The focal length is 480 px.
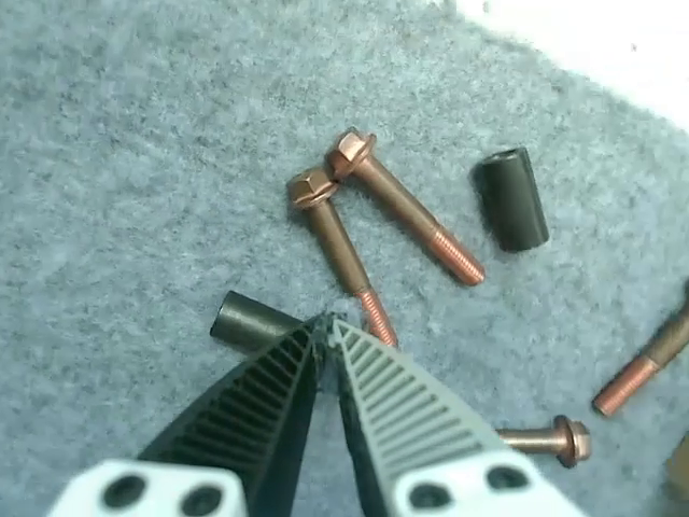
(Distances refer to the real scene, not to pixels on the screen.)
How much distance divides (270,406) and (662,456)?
0.685ft

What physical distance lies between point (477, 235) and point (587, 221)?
0.045m

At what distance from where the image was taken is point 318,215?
0.169 meters

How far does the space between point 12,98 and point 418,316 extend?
0.527 feet

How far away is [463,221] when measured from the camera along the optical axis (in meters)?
0.187

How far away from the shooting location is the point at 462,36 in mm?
176

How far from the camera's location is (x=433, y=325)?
192mm

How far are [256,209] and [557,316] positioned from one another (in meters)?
0.128

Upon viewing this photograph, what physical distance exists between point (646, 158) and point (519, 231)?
0.066 m

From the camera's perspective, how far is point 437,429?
85 mm

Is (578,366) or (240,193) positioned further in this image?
(578,366)

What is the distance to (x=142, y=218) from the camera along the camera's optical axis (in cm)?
17.1

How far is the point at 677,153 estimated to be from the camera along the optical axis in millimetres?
194

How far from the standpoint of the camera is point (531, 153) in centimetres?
18.6

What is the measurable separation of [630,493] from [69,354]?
24.3cm

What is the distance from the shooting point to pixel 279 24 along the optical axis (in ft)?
0.547

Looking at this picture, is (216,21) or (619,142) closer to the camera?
(216,21)

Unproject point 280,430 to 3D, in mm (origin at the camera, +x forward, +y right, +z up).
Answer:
(88, -12, -31)

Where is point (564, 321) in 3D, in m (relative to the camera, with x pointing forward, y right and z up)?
(0.200, 0.090, -0.026)

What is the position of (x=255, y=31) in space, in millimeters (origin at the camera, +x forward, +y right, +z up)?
(166, -30, 77)

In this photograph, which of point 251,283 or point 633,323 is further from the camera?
point 633,323
